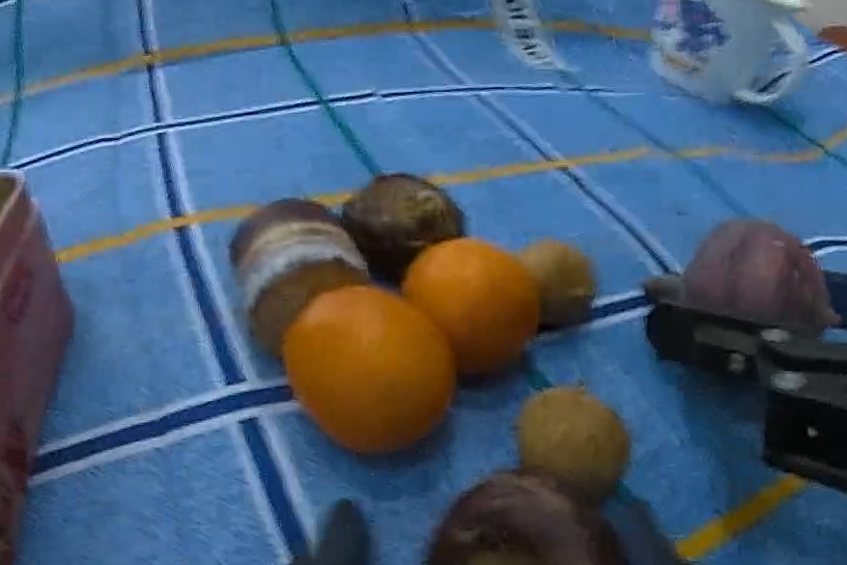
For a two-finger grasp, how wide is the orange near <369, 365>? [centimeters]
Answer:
roughly 3.4 cm
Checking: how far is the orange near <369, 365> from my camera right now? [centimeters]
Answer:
roughly 12.3 cm
